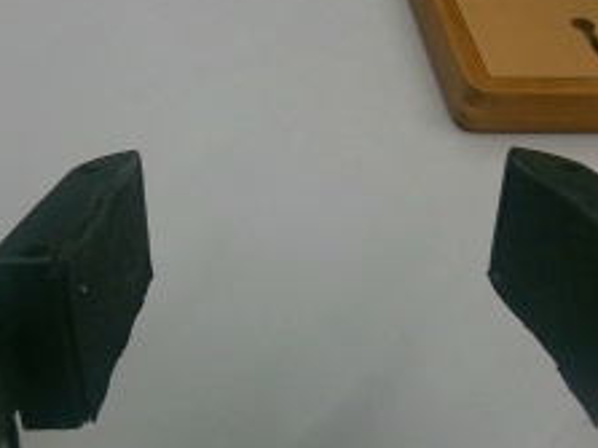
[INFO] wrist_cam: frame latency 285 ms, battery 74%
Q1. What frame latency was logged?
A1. The logged frame latency was 285 ms.

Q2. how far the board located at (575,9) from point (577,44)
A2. Estimated: 2.8 cm.

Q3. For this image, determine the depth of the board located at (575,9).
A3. The board located at (575,9) sits about 25.5 cm away.

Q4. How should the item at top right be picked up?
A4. Grip its outer edge gently

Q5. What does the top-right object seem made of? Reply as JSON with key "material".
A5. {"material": "wood"}

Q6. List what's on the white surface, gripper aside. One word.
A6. Board

